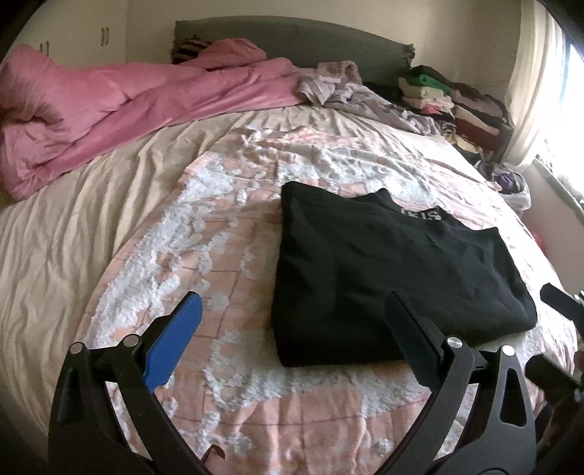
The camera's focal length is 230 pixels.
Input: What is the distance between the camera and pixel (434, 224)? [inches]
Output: 11.9 in
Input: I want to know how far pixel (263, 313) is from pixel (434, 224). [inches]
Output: 11.2 in
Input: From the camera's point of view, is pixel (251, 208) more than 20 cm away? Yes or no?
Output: yes
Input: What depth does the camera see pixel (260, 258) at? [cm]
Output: 23.8 cm
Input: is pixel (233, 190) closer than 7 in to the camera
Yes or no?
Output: no
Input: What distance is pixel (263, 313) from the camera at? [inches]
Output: 7.6 in
